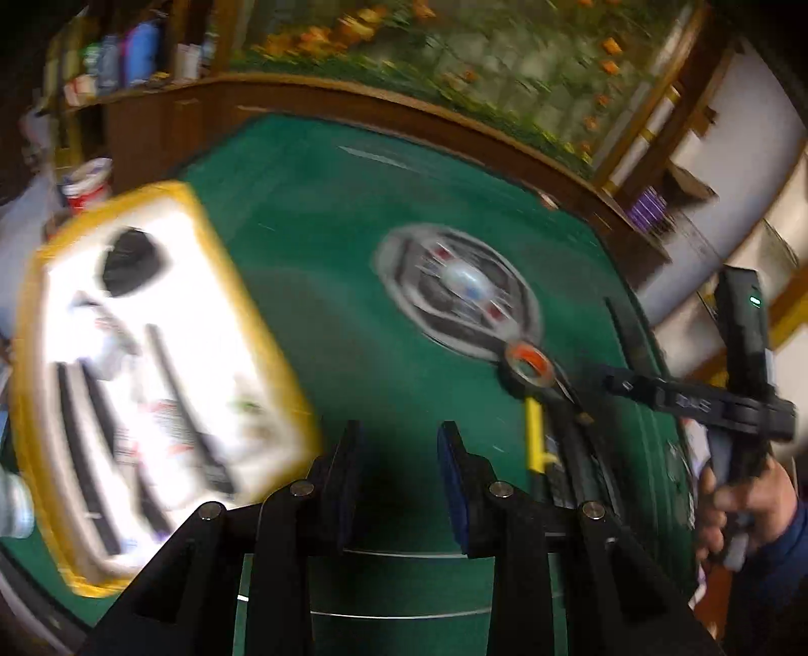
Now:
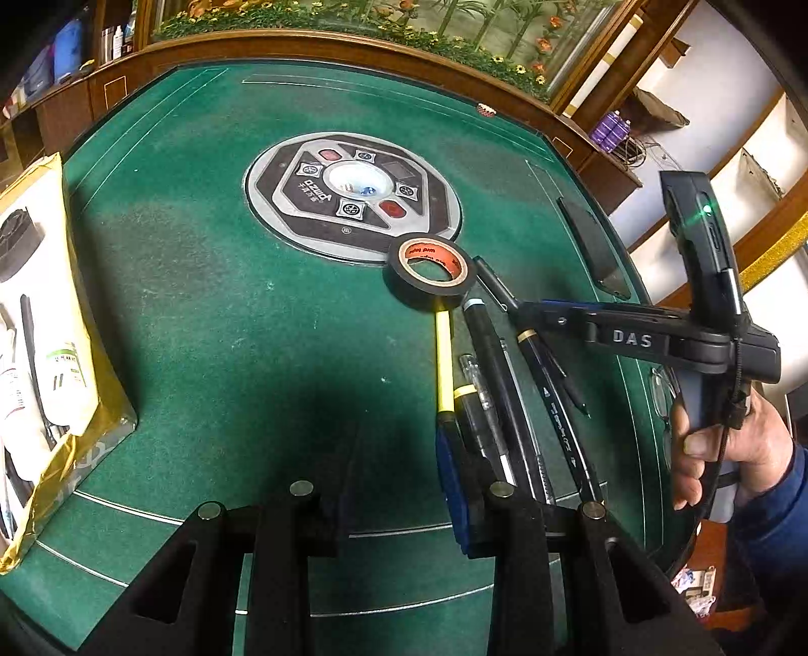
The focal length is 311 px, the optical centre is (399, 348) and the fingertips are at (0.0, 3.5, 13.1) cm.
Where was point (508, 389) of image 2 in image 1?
[572, 457]
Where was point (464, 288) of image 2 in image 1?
[548, 385]
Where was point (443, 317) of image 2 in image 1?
[534, 405]
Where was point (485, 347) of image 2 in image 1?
[559, 426]
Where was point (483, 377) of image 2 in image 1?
[557, 448]
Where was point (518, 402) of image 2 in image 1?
[579, 467]
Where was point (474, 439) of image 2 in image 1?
[551, 491]
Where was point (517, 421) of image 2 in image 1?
[578, 480]
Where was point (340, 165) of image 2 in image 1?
[454, 266]
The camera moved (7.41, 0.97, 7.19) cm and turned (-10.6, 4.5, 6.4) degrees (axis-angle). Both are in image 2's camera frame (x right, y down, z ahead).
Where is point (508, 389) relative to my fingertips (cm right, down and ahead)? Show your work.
Match in image 1: (572, 457)
Lens distortion: too large to triangulate
Depth by eye ≈ 18.2 cm
Right of the camera ≈ 6.7 cm
Down from the camera ≈ 2.5 cm
Offset = (right, down, depth) - fingertips = (6.7, 2.5, 18.2) - (0.0, 3.5, 13.1) = (6.7, -1.0, 5.1) cm
Is that point where the fingertips would close? no
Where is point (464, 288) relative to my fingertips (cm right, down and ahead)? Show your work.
Match in image 1: (548, 385)
Lens distortion: too large to triangulate
Depth by eye ≈ 19.3 cm
Right of the camera ≈ 4.2 cm
Down from the camera ≈ -3.8 cm
Offset = (right, down, depth) - fingertips = (4.2, -3.8, 19.3) - (0.0, 3.5, 13.1) = (4.2, -7.3, 6.2) cm
Is that point where the fingertips would close? no
